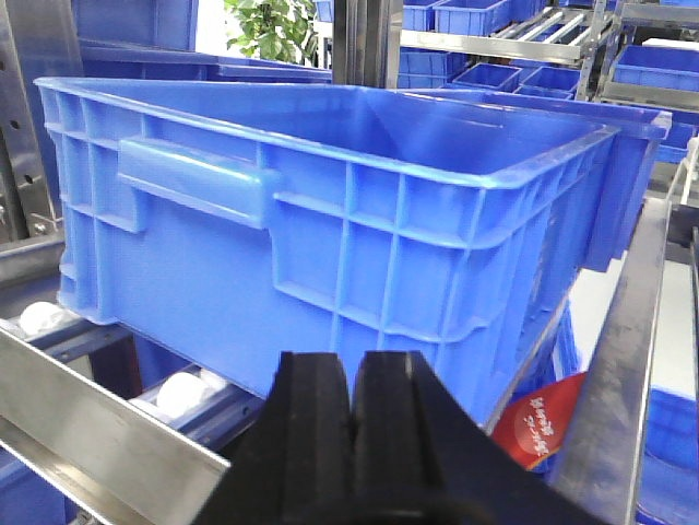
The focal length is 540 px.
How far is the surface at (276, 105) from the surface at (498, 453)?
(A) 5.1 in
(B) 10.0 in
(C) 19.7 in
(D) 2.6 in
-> (C)
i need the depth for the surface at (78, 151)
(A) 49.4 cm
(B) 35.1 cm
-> (B)
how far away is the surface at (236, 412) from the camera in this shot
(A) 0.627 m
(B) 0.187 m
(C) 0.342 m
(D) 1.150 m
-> (C)
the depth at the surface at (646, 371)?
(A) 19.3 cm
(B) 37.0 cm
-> (B)
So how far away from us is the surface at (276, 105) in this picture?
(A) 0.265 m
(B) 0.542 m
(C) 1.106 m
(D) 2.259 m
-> (B)
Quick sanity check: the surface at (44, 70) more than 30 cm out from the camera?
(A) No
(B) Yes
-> (B)
